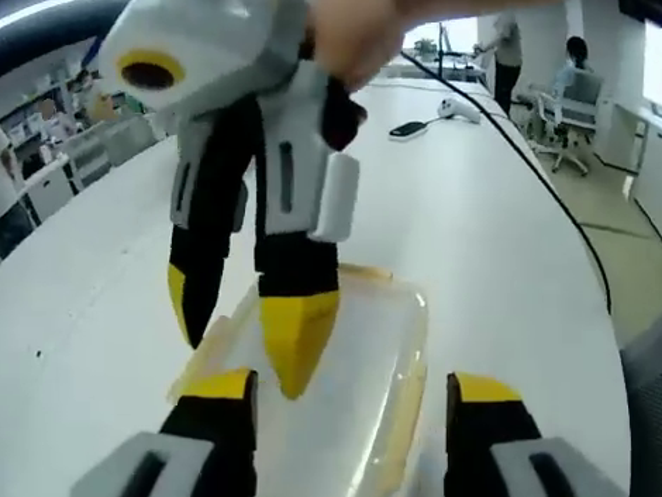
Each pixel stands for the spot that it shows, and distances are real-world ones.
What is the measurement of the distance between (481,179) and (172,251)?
1.392 ft

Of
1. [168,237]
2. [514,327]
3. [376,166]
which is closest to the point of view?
[514,327]

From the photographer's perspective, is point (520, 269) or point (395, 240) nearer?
point (520, 269)

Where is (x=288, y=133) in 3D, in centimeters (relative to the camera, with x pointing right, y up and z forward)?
(-1.7, 4.3, 10.6)

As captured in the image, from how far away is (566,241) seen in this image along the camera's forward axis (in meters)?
0.277

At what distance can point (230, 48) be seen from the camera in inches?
2.94

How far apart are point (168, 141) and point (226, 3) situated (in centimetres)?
103.0

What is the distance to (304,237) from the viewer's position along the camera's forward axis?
10.6 cm

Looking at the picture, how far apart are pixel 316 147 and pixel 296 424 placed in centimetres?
17.3

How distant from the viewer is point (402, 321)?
0.768ft

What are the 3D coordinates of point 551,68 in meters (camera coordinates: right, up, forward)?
(3.103, 2.563, 2.767)

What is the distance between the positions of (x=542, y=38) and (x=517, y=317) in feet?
15.714

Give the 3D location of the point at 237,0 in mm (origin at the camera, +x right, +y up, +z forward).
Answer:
(-32, 79, 67)

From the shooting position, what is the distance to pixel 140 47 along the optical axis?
64 mm

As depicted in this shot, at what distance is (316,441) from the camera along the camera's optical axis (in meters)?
0.165

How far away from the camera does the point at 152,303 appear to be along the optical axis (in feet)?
0.920

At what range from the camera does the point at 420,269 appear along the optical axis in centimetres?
27.8

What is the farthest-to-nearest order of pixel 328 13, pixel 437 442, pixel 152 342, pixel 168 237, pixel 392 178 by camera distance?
pixel 392 178 > pixel 168 237 > pixel 152 342 > pixel 437 442 > pixel 328 13

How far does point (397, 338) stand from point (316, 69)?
0.639 feet

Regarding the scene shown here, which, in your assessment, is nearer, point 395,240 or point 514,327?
point 514,327

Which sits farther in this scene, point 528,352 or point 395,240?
point 395,240

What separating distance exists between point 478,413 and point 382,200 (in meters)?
0.331

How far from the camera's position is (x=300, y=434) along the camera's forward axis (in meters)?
0.170
